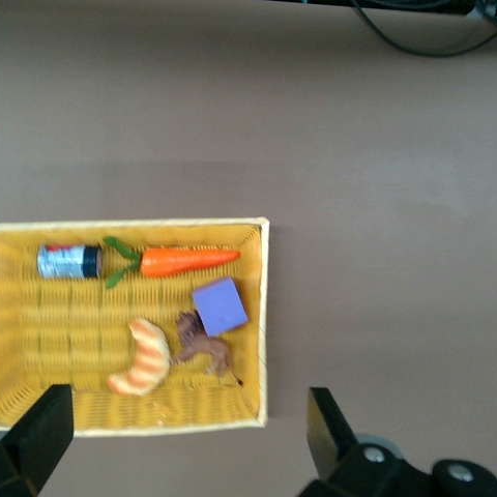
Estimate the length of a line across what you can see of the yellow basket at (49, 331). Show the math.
Physical size ≈ 29.1 cm
Edge pixels: (120, 222), (125, 434)
Size in pixels = √((125 − 120)² + (434 − 222)²) = 212 px
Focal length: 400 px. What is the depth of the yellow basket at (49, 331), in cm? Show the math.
Depth = focal length × physical size / size in pixels = 400 × 29.1 / 212 = 54.9 cm
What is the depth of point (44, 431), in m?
0.125
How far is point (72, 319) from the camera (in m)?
0.599
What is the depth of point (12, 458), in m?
0.111
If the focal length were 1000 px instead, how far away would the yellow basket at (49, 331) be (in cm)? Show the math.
Depth = focal length × physical size / size in pixels = 1000 × 29.1 / 212 = 137.3 cm
